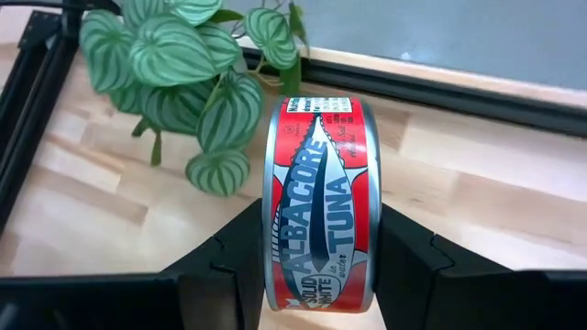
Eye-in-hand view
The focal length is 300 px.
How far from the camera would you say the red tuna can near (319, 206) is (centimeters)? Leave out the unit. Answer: 8.4
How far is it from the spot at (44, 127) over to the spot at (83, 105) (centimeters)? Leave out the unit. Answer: 6.6
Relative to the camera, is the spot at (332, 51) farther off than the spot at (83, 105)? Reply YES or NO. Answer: NO.
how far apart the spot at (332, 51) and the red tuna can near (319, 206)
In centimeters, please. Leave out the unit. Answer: 27.0
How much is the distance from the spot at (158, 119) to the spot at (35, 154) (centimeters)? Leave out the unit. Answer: 29.6
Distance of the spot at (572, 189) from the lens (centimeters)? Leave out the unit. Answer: 24.5
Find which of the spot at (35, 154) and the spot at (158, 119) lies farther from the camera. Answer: spot at (35, 154)
